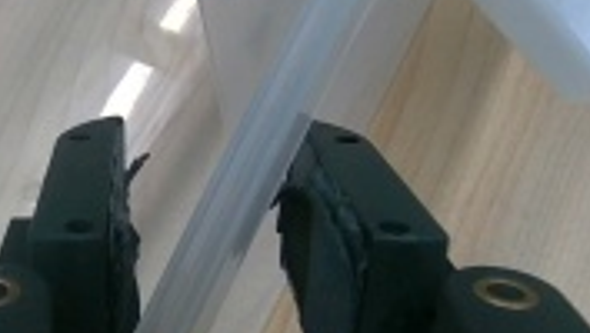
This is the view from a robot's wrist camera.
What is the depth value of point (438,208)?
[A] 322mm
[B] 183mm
[B] 183mm
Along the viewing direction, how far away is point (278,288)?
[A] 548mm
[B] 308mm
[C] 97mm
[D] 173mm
[D] 173mm
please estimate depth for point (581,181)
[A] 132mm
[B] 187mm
[B] 187mm
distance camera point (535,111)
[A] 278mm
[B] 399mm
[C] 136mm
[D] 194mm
[D] 194mm
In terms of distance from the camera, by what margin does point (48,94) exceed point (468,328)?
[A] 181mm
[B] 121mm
[B] 121mm
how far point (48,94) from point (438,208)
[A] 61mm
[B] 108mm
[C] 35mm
[B] 108mm
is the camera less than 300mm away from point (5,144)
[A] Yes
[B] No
[A] Yes
